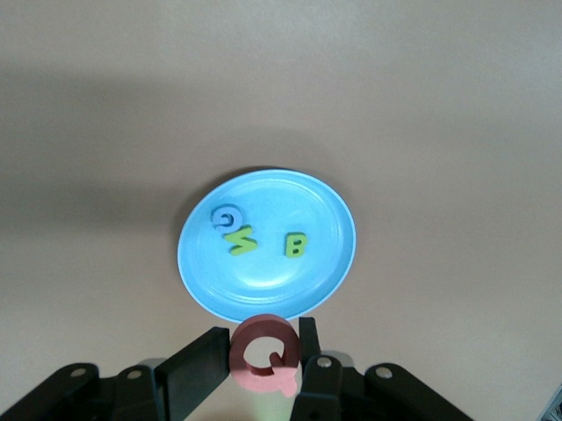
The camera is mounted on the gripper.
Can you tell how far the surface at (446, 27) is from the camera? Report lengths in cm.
33 centimeters.
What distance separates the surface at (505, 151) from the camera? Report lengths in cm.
41 centimeters.
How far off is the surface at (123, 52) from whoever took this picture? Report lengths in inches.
11 inches.
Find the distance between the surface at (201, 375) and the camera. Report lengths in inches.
5 inches.
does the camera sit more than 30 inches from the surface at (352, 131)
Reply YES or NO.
NO.
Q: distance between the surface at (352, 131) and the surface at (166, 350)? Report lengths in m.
0.35 meters.
